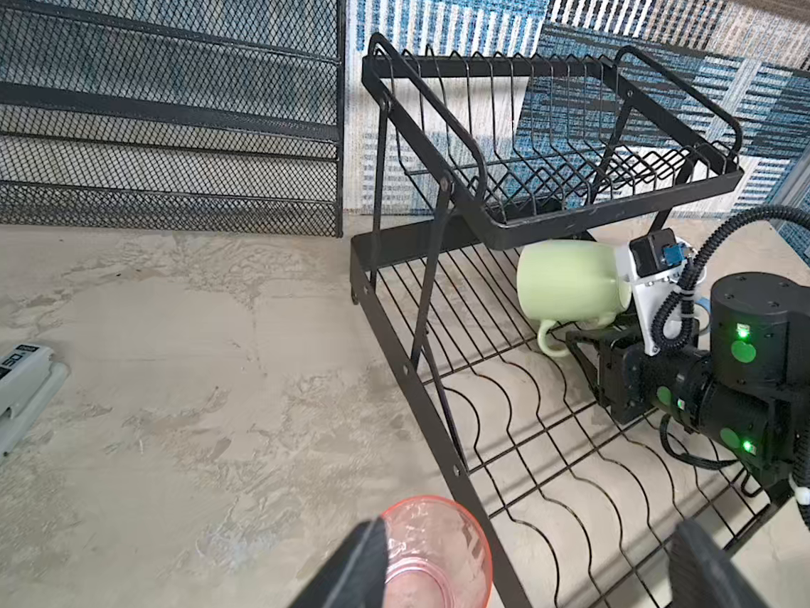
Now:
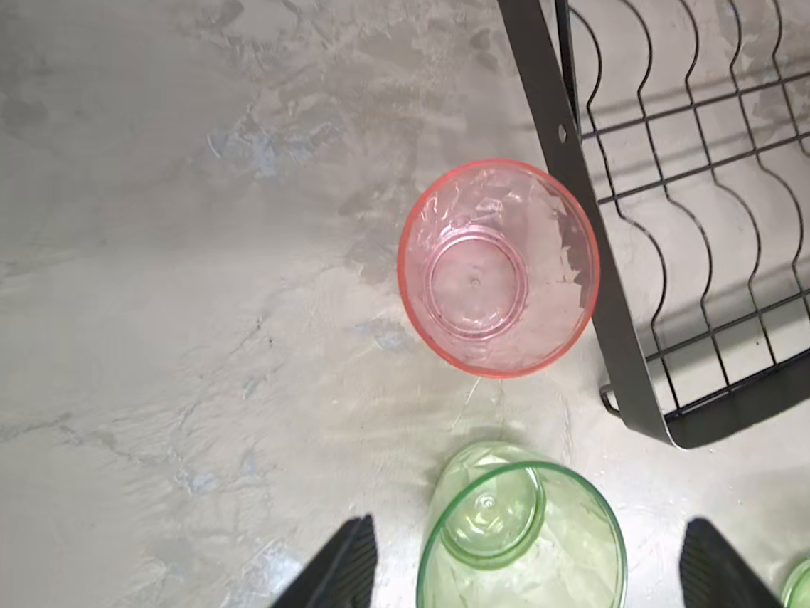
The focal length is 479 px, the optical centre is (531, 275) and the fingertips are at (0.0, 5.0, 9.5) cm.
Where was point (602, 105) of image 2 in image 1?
[484, 445]
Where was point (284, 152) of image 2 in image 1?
[254, 539]
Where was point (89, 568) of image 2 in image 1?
out of view
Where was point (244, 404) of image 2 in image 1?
out of view
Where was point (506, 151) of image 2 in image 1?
[422, 492]
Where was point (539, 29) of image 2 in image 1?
[431, 409]
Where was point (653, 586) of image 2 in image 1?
out of view
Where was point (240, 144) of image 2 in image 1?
[220, 542]
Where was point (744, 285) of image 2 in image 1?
[620, 554]
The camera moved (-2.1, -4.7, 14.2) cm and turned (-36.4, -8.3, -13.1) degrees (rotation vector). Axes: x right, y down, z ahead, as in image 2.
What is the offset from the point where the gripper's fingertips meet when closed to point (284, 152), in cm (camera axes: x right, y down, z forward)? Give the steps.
Same point in image 1: (254, 539)
Lens distortion: small
Corrected for the turn = (254, 539) rotated by (36.4, 8.3, 13.1) degrees = (347, 157)
Shift in x = 347 - 284 = 63 px
Pixels from centre = 347 - 531 = -184 px
Depth = (focal length · move right - pixels from centre · move ahead) / shift = (479 · (-2.1) - (-184) · 14.2) / 63 = (-1005.9 - (-2612.8)) / 63 = 1606.9 / 63 = 25.5 cm
Right of the camera ≈ -13.2 cm
Down from the camera ≈ -6.1 cm
From the fingertips = (right, down, depth) - fingertips = (-13.2, -6.1, 25.5) - (0.0, 5.0, 9.5) = (-13.2, -11.1, 16.0) cm
Between the fingers? no
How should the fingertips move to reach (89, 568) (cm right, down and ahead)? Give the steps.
Same point in image 1: out of view, so can't triangulate
Depth ≈ 22.4 cm
Right of the camera ≈ -20.7 cm
Down from the camera ≈ 12.9 cm
From the fingertips = (right, down, depth) - fingertips = (-20.7, 12.9, 22.4) - (0.0, 5.0, 9.5) = (-20.7, 7.9, 12.9) cm
Between the fingers? no
